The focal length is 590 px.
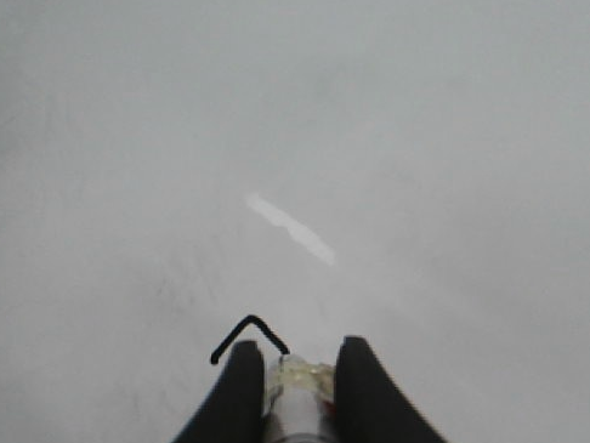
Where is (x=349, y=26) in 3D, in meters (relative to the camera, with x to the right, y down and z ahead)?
(0.021, -0.075, 0.231)

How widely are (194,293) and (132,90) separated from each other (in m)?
0.11

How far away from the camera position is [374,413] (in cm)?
8.5

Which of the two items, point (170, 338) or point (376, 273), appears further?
point (170, 338)

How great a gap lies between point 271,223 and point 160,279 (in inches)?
2.15

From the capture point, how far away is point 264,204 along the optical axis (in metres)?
0.23

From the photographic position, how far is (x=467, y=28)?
0.21 m

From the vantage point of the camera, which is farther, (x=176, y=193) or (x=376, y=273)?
(x=176, y=193)

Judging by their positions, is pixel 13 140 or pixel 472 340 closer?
pixel 472 340

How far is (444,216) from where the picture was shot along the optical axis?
0.639 ft

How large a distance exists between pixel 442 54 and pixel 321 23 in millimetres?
54

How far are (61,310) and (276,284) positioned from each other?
0.357 feet

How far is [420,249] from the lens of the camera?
196 mm

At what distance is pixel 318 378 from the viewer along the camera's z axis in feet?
0.39

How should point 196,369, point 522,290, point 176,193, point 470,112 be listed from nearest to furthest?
point 522,290, point 470,112, point 196,369, point 176,193

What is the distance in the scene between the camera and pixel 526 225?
18.2cm

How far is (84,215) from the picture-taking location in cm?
27.4

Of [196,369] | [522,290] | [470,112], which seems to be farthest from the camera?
[196,369]

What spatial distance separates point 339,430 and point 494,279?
0.10 m

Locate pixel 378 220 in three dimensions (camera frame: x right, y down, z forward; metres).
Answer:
(0.029, 0.000, 0.206)

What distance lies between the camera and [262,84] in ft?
0.80

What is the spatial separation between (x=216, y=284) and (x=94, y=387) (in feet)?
0.23

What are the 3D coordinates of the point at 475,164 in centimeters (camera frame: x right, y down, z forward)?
(5.9, -1.9, 19.4)
